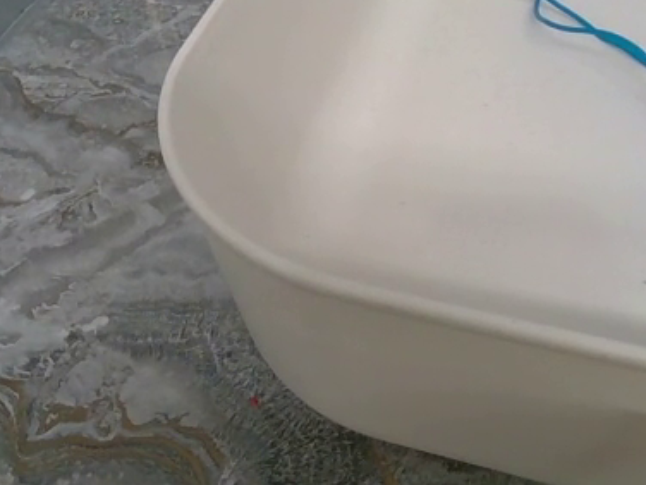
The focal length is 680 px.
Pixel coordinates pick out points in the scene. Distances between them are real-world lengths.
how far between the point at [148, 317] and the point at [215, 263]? about 2.5 centimeters
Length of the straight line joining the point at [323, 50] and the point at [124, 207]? about 8.2 centimeters
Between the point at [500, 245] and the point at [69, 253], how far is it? about 13.0 centimeters
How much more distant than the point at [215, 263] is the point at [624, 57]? about 3.9 centimeters
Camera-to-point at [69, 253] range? about 20.8 centimeters
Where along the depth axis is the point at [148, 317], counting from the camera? about 19.0 centimeters
